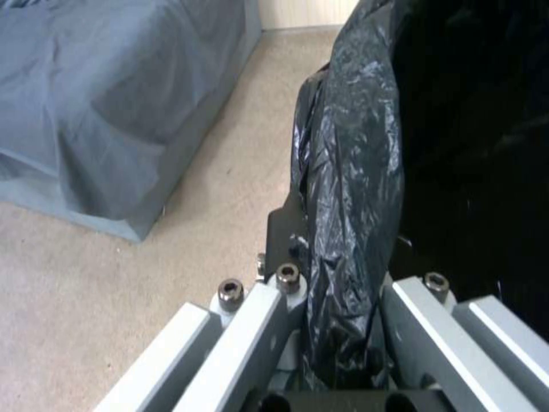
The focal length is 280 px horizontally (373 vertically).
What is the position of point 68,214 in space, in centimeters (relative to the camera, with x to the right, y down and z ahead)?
(-52.7, 0.9, 71.6)

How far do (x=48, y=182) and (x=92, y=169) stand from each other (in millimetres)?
220

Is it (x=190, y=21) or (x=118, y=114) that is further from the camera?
(x=190, y=21)

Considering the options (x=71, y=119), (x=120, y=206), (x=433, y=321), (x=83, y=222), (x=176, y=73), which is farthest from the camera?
(x=83, y=222)

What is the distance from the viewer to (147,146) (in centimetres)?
53.0

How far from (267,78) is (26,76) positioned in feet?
1.946

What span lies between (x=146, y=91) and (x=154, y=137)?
0.065m

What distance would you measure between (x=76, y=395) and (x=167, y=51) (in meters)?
0.516

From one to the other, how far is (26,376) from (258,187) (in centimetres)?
54.3

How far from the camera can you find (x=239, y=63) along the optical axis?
0.915 m

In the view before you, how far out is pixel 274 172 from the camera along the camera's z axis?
0.676 meters

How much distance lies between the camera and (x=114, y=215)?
53.8 centimetres

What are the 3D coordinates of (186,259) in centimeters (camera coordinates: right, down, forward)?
(-19.0, 8.0, 60.6)

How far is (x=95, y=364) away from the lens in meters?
0.528

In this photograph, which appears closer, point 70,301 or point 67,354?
point 67,354

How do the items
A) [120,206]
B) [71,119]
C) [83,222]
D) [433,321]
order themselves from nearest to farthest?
[433,321]
[71,119]
[120,206]
[83,222]

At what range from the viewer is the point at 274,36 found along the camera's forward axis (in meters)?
1.023

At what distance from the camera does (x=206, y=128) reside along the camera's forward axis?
802 mm

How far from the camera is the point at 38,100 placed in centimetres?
46.3

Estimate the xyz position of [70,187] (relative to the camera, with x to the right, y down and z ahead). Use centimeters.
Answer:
(-34.2, -2.8, 46.9)

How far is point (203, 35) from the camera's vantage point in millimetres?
674

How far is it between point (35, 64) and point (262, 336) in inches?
27.51

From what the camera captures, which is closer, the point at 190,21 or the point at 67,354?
the point at 67,354
